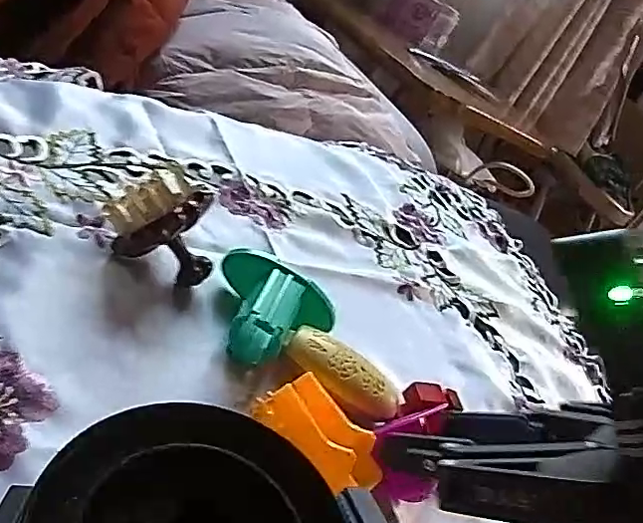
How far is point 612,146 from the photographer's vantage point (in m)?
2.074

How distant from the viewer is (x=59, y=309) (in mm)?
279

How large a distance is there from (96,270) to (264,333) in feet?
0.320

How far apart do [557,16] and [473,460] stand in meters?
1.716

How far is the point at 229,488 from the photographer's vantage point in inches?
4.10

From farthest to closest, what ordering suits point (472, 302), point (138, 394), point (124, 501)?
1. point (472, 302)
2. point (138, 394)
3. point (124, 501)

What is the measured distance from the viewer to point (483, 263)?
0.636m

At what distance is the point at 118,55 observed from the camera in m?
0.649

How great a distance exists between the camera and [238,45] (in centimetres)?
74.3

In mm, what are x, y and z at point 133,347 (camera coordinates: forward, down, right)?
(291, 42, -93)

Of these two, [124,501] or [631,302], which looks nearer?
[124,501]

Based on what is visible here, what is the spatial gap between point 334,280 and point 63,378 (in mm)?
238

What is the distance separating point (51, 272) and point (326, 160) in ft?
1.171

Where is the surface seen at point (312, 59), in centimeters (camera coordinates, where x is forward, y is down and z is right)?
(77.6, -26.5, -0.4)

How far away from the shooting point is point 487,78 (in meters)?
1.760

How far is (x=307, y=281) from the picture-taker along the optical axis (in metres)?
0.359

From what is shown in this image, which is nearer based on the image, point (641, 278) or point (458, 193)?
point (641, 278)

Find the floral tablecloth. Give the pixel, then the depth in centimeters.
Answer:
(22,317), 26.1 centimeters
